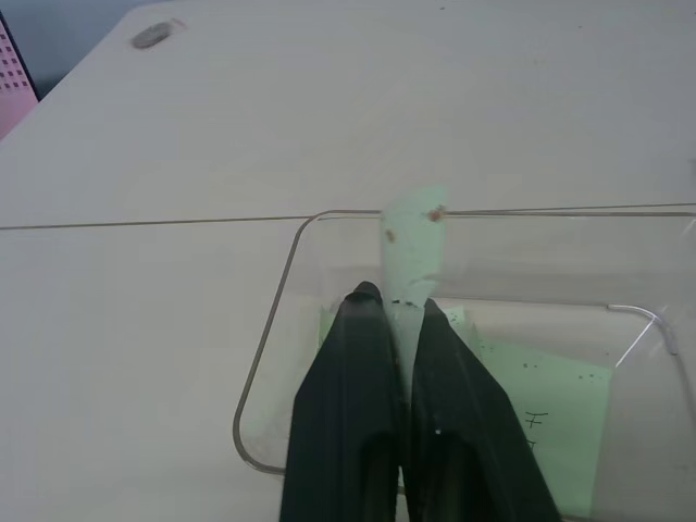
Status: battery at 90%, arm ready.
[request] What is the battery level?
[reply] 90%
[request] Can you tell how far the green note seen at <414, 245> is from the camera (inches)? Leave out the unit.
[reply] 2.9
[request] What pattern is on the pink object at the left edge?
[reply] Rows of small dark dots
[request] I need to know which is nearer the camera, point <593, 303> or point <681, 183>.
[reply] point <593, 303>
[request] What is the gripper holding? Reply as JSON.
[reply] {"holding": "pale green piece of paper"}
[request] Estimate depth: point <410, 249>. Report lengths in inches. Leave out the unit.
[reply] 2.9
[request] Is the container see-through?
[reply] Yes, it's clear.
